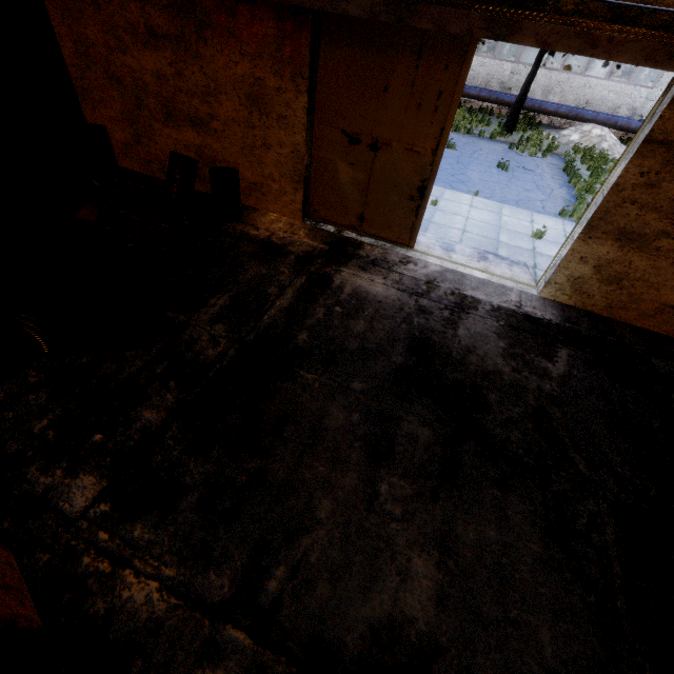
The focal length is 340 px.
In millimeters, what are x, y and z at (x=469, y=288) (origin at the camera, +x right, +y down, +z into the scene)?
(2771, -1027, 7066)

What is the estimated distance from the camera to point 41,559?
3105mm

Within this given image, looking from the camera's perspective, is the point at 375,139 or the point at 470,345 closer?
the point at 470,345

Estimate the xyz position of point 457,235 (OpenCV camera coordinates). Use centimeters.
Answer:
(344, -290, 960)

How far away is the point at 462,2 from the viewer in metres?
3.16

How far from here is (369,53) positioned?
5902mm

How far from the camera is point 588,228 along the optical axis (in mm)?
6066

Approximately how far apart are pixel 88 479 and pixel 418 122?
7425mm

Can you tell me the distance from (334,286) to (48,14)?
8.67m

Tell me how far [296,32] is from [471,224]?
6.72 metres

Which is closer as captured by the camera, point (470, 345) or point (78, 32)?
point (470, 345)

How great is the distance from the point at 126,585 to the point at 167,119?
8949mm

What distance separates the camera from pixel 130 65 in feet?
24.1

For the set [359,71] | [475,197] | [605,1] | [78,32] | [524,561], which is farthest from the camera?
[475,197]

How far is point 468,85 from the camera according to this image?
22.2 metres

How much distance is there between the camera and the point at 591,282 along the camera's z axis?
663cm

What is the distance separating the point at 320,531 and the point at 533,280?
7.13 m

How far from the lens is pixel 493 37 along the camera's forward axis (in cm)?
330

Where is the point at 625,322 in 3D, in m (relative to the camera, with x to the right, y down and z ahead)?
(5.85, -0.29, 6.84)

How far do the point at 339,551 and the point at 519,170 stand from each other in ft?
54.8

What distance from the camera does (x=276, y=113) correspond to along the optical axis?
6832 mm

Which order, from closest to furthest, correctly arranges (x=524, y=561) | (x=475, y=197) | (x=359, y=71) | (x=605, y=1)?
(x=605, y=1) < (x=524, y=561) < (x=359, y=71) < (x=475, y=197)

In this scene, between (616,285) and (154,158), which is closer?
(616,285)
